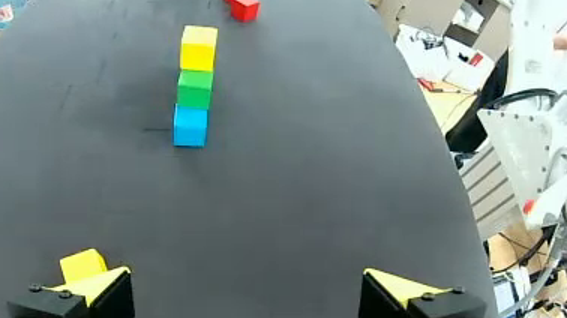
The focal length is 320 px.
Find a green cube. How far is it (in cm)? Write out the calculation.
Pixel: (195, 84)
Opposite edges: (193, 107), (196, 70)
Size in the image = √((196 − 193)² + (107 − 70)²) = 37 px
Actual size ≈ 3.5 cm
Distance = focal length × actual size ÷ size in the image = 320 × 3.5 ÷ 37 = 30.3 cm
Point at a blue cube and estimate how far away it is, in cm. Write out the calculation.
Pixel: (189, 120)
Opposite edges: (188, 145), (191, 108)
Size in the image = √((191 − 188)² + (145 − 108)²) = 37 px
Actual size ≈ 3.6 cm
Distance = focal length × actual size ÷ size in the image = 320 × 3.6 ÷ 37 = 31.1 cm
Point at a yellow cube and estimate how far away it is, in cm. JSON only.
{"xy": [198, 39], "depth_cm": 26.7}
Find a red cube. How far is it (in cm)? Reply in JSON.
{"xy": [246, 8], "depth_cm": 43.8}
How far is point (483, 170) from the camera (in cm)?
56.2
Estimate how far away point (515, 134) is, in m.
0.458
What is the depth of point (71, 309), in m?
0.065
